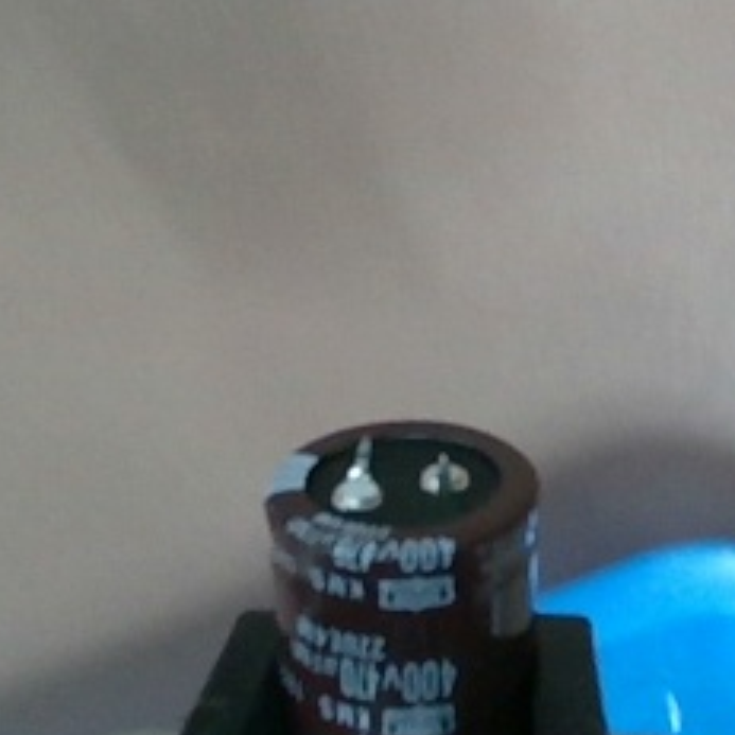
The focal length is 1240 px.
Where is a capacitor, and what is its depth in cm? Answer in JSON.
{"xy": [402, 520], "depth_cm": 12.7}
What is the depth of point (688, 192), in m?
0.248
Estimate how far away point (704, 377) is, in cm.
25.8
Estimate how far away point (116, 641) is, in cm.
27.9
